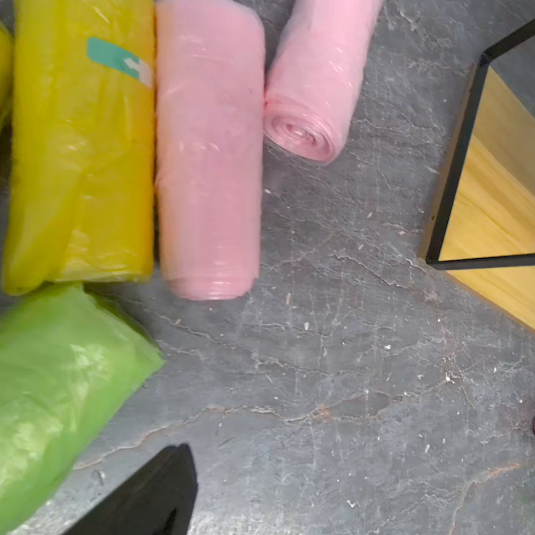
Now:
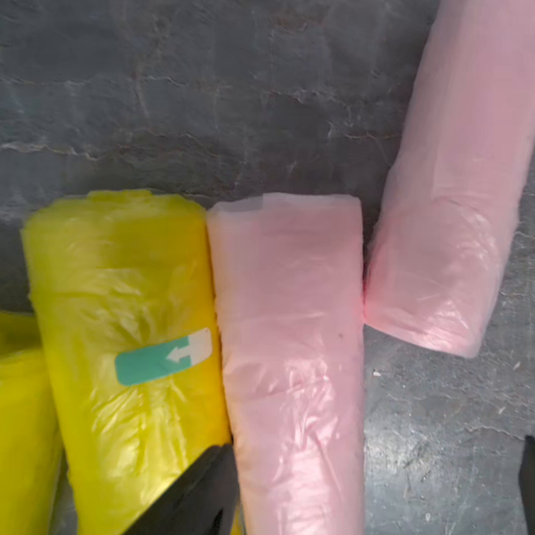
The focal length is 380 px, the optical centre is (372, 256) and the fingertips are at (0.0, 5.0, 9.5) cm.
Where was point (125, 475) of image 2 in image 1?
[75, 131]
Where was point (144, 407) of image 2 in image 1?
[100, 85]
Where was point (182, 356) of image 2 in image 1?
[134, 68]
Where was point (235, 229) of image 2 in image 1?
[180, 0]
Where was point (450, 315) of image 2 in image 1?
[324, 103]
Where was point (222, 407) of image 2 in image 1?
[154, 129]
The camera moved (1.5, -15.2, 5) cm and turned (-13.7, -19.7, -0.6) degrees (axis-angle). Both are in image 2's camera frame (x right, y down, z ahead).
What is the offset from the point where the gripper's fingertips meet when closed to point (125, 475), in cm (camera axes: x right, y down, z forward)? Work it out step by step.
In image 1: (75, 131)
Lens distortion: small
Without the rotation = (75, 131) rotated by (13.7, 19.7, 0.6) degrees = (230, 52)
Disparity in y = 52 - 475 = -423 px
Pixels from centre = 52 - 256 = -204 px
Depth = (focal length × move down - pixels from centre × move ahead) / disparity = (380 × (-15.2) - (-204) × 5) / (-423) = (-5776 - (-1020)) / (-423) = -4756 / (-423) = 11.2 cm
Right of the camera ≈ -7.3 cm
Down from the camera ≈ 6.0 cm
From the fingertips = (right, down, depth) - fingertips = (-7.3, 6.0, 11.2) - (0.0, 5.0, 9.5) = (-7.3, 1.0, 1.7) cm
Between the fingers? no
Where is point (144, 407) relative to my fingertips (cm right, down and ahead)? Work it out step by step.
In image 1: (100, 85)
Lens distortion: small
Without the rotation = (100, 85) rotated by (13.7, 19.7, 0.6) degrees = (244, 0)
Disparity in y = 0 - 407 = -407 px
Pixels from centre = 0 - 256 = -256 px
Depth = (focal length × move down - pixels from centre × move ahead) / disparity = (380 × (-15.2) - (-256) × 5) / (-407) = (-5776 - (-1280)) / (-407) = -4496 / (-407) = 11.0 cm
Right of the camera ≈ -6.6 cm
Down from the camera ≈ 4.1 cm
From the fingertips = (right, down, depth) - fingertips = (-6.6, 4.1, 11.0) - (0.0, 5.0, 9.5) = (-6.6, -0.9, 1.5) cm
Between the fingers? no
